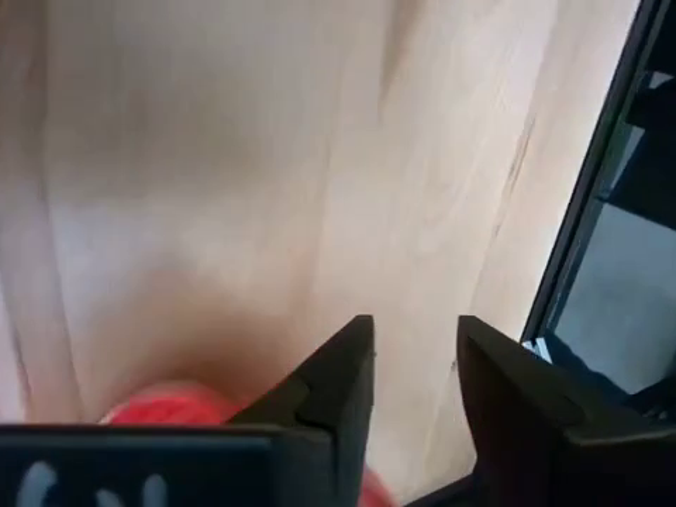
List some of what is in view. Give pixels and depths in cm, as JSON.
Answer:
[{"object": "red mug", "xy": [161, 409], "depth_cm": 15.6}]

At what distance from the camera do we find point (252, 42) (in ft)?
0.405

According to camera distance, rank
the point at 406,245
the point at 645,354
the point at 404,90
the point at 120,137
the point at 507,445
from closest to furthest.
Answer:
the point at 507,445 → the point at 120,137 → the point at 404,90 → the point at 406,245 → the point at 645,354

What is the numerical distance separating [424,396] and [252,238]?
0.136m

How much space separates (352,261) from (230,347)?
0.053 metres

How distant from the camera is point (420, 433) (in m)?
0.247

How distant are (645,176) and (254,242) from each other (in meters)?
1.779

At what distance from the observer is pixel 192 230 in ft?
0.454

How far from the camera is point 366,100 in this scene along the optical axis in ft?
0.478

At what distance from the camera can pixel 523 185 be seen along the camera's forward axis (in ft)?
0.654

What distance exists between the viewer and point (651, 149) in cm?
150.9

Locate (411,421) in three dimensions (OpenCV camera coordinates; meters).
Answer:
(0.040, 0.089, 0.239)

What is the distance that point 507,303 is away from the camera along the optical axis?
0.233 metres

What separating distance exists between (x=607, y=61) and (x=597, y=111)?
22 millimetres

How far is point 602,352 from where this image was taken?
7.632 ft

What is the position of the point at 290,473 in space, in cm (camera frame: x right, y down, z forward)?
(-0.4, 1.8, 3.7)

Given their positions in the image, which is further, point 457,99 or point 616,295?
point 616,295

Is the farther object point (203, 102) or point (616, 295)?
point (616, 295)
